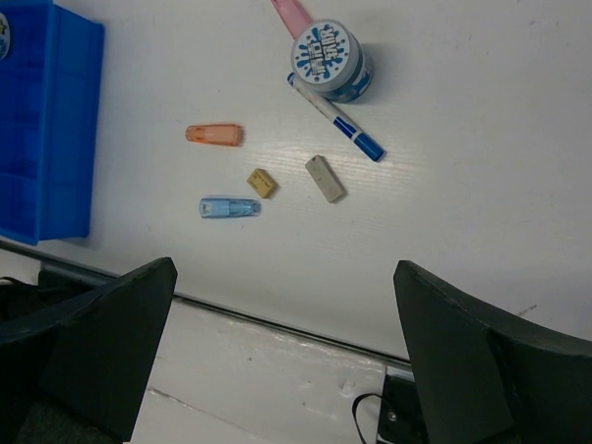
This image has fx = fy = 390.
Q1. Camera distance of point (231, 427)?
A1. 52 cm

Q2. What's the depth to point (226, 224)?
A2. 50 cm

Q3. Point (422, 151) is how far from the camera?
A3. 39 cm

